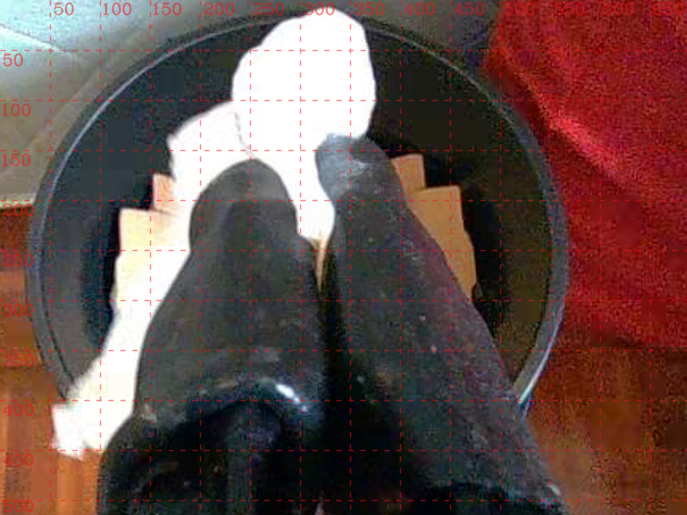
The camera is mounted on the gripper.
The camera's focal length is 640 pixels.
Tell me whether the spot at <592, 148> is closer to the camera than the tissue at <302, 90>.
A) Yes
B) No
B) No
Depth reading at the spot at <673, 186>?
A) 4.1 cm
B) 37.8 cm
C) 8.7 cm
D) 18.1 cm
B) 37.8 cm
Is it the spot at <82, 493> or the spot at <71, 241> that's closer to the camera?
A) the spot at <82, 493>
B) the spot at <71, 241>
B) the spot at <71, 241>
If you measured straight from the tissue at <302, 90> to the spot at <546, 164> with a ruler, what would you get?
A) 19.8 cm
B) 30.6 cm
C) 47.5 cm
B) 30.6 cm
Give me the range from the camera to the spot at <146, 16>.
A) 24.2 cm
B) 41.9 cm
B) 41.9 cm
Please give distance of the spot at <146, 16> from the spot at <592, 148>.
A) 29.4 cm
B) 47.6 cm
A) 29.4 cm
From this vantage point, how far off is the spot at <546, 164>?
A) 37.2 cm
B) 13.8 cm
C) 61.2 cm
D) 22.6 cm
A) 37.2 cm
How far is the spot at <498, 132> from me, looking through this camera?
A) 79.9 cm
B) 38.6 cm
B) 38.6 cm
